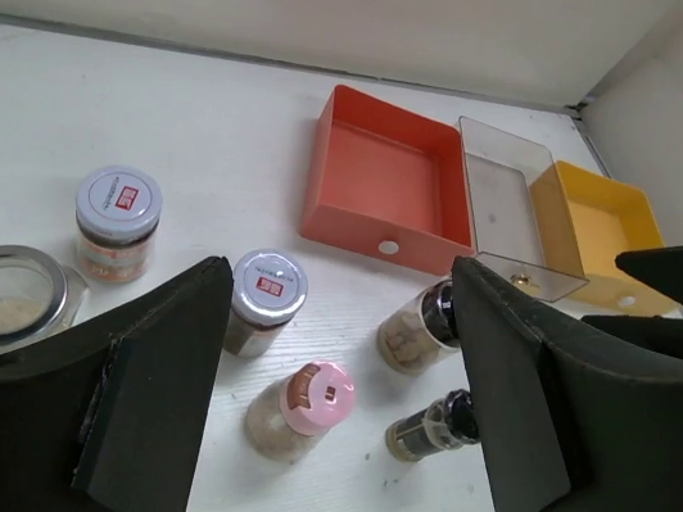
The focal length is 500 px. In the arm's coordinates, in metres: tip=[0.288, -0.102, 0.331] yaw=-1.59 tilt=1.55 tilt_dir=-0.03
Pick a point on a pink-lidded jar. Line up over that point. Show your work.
Pink-lidded jar: at (293, 415)
Spot straight below the gripper: (187, 469)
Error right in the picture ≈ 0.056 m
Error up in the picture ≈ 0.023 m
Picture right, in the arm's axes = (cos(yaw), sin(yaw)) = (cos(-1.59), sin(-1.59)) = (-0.019, -1.000)
Picture up, in the arm's axes = (-sin(yaw), cos(yaw)) = (1.000, -0.019)
Move = error right × picture right + error up × picture up = 0.056 × (-0.019, -1.000) + 0.023 × (1.000, -0.019) = (0.022, -0.056) m
New position = tip + move = (0.288, -0.102) + (0.022, -0.056) = (0.310, -0.158) m
Distance to move = √(0.022² + (-0.056)²) = 0.060 m
Already lined up (within 0.02 m)? 0.060 ≥ 0.02, so no
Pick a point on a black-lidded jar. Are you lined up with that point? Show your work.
Black-lidded jar: at (443, 425)
Spot straight below the gripper: (187, 469)
Error right in the picture ≈ 0.177 m
Error up in the picture ≈ 0.027 m
Picture right, in the arm's axes = (cos(yaw), sin(yaw)) = (cos(-1.59), sin(-1.59)) = (-0.019, -1.000)
Picture up, in the arm's axes = (-sin(yaw), cos(yaw)) = (1.000, -0.019)
Move = error right × picture right + error up × picture up = 0.177 × (-0.019, -1.000) + 0.027 × (1.000, -0.019) = (0.024, -0.178) m
New position = tip + move = (0.288, -0.102) + (0.024, -0.178) = (0.312, -0.280) m
Distance to move = √(0.024² + (-0.178)²) = 0.180 m
Lined up (within 0.02 m)? 0.180 ≥ 0.02, so no
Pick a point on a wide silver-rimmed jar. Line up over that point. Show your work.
Wide silver-rimmed jar: at (270, 294)
Spot straight below the gripper: (187, 469)
Error right in the picture ≈ 0.029 m
Error up in the picture ≈ 0.109 m
Picture right, in the arm's axes = (cos(yaw), sin(yaw)) = (cos(-1.59), sin(-1.59)) = (-0.019, -1.000)
Picture up, in the arm's axes = (-sin(yaw), cos(yaw)) = (1.000, -0.019)
Move = error right × picture right + error up × picture up = 0.029 × (-0.019, -1.000) + 0.109 × (1.000, -0.019) = (0.108, -0.031) m
New position = tip + move = (0.288, -0.102) + (0.108, -0.031) = (0.396, -0.133) m
Distance to move = √(0.108² + (-0.031)²) = 0.112 m
Already lined up (within 0.02 m)? 0.112 ≥ 0.02, so no
